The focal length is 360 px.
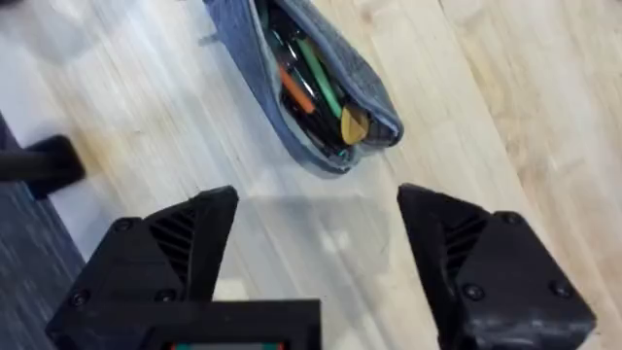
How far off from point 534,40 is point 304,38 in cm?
27.5

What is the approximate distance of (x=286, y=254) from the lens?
37.3 centimetres

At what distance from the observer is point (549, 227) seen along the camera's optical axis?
0.416m

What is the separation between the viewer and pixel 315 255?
377mm

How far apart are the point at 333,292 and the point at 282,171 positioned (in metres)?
0.140

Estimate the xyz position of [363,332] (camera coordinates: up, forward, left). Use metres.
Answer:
(-0.176, 0.386, -0.053)

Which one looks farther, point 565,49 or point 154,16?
point 565,49

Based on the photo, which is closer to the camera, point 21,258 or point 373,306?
point 373,306

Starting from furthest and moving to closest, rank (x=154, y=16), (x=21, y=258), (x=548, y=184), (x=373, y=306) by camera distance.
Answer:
(x=21, y=258) > (x=548, y=184) > (x=373, y=306) > (x=154, y=16)

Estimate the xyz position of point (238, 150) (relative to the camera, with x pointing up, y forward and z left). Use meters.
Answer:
(0.020, 0.364, 0.078)

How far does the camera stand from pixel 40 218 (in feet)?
3.686

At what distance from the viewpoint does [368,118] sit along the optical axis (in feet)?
1.166

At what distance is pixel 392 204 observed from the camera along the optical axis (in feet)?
1.273

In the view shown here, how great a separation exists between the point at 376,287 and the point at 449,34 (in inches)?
11.42

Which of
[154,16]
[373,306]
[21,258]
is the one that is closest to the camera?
[154,16]

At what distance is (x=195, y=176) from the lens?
358 mm

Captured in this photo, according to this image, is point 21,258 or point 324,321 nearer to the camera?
point 324,321

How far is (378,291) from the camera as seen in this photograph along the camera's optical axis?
38.7cm

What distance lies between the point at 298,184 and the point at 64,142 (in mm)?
226

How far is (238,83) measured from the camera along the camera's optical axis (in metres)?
0.362

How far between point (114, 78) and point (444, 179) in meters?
0.358

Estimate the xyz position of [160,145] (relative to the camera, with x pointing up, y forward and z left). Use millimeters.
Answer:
(24, 353, 153)

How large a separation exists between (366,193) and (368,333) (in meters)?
0.153
